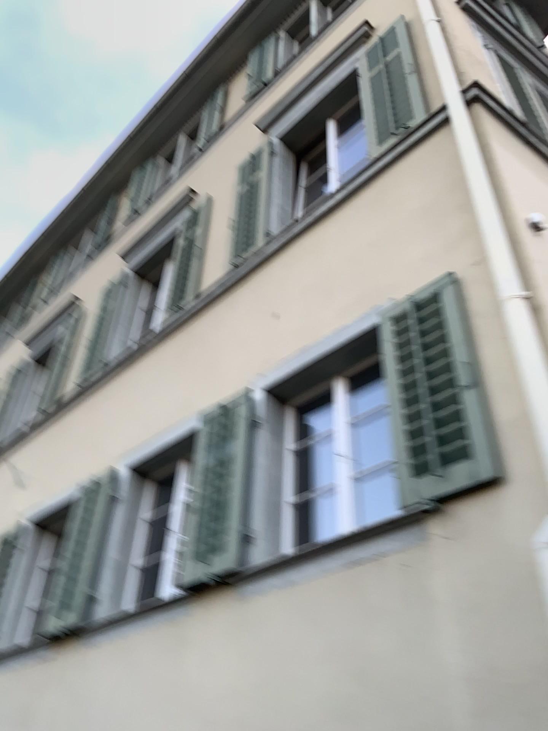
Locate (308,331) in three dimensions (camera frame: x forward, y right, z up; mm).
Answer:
(4000, 232, 177)

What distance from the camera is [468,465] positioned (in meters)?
2.49

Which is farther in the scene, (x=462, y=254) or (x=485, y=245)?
(x=462, y=254)

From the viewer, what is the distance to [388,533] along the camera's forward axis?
2.68 m

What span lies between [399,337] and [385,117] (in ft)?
7.50

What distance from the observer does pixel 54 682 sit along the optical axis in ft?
13.7

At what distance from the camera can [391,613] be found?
8.16 ft

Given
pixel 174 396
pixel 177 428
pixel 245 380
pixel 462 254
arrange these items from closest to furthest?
1. pixel 462 254
2. pixel 245 380
3. pixel 177 428
4. pixel 174 396

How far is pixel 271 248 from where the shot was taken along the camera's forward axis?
16.0 feet

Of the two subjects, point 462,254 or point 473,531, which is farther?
point 462,254

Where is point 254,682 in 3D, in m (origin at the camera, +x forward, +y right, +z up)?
(2.86, -0.09, -1.52)

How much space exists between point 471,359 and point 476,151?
141 centimetres

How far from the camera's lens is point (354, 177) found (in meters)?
4.53

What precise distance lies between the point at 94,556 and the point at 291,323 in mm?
2258

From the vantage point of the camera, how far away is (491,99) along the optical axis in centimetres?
412

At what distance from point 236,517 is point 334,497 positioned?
0.56m

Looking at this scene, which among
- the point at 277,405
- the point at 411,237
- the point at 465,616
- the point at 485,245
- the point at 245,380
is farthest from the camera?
the point at 245,380

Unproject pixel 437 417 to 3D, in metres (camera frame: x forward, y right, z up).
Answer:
(2.72, 0.73, -0.26)

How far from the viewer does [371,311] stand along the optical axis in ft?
11.8

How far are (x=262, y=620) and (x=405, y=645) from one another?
2.91 feet

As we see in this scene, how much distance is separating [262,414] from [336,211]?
168cm

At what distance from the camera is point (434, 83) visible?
4035 millimetres

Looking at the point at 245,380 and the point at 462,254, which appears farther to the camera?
the point at 245,380
